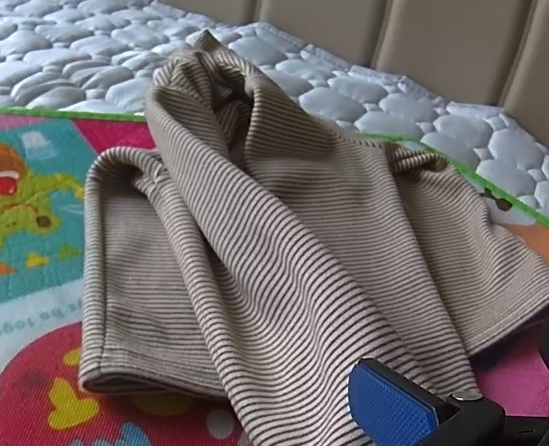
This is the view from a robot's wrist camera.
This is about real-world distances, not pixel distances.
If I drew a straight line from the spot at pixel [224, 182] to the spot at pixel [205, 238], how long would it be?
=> 4.3 cm
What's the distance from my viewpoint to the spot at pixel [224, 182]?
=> 32.4 cm
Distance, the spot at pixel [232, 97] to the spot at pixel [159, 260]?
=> 19.0 cm
